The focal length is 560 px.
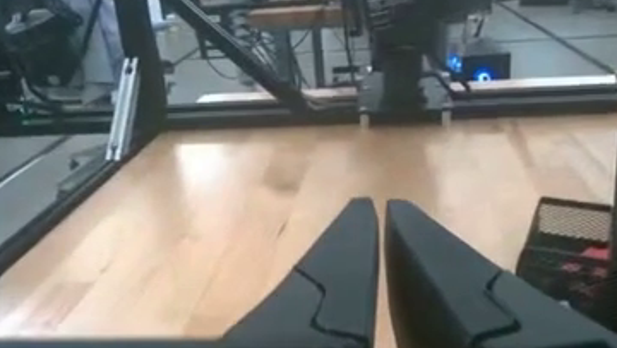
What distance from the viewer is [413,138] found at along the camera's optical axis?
0.689 m

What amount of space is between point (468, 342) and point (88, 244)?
50.3 centimetres

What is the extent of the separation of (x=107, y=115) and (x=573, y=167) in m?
0.628

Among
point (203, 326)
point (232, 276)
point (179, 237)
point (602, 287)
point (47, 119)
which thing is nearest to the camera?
point (602, 287)

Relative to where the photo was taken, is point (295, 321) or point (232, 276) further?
point (232, 276)

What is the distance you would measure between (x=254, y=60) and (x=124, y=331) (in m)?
0.440

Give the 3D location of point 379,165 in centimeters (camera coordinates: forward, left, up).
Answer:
(61.9, -8.0, 1.0)

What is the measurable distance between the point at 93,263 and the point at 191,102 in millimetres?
442

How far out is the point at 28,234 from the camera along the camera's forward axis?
52.7 cm

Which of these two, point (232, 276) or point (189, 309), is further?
point (232, 276)

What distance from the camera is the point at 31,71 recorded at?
84.3 centimetres

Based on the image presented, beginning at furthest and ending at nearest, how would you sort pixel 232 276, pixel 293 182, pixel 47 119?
pixel 47 119 → pixel 293 182 → pixel 232 276

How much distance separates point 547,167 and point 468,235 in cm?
16.8

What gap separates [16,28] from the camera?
826 mm

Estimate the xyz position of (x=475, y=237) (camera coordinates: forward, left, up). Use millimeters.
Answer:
(464, -140, -52)

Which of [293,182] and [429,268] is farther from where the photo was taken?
[293,182]

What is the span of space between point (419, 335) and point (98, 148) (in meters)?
0.750

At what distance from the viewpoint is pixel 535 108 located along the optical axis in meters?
0.722

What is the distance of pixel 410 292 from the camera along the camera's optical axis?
0.084 m

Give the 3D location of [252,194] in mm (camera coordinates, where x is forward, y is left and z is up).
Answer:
(578, 56, -20)

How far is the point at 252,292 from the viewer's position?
42.1 cm

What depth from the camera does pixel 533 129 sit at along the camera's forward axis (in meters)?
0.678

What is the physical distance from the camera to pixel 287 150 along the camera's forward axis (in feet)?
2.268
